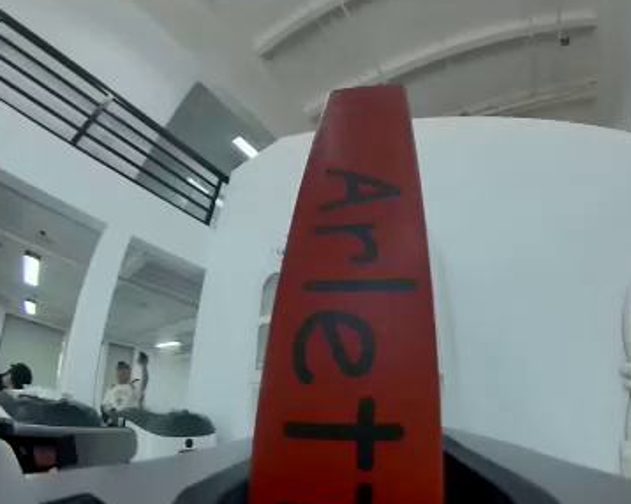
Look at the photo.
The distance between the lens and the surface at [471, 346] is 96.1 centimetres.
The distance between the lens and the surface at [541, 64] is 297.7 centimetres.
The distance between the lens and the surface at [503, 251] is 106.9 centimetres.
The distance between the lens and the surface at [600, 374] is 58.7 centimetres.
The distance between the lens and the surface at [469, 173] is 139.1 centimetres.
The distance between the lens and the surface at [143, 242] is 225.2 centimetres.
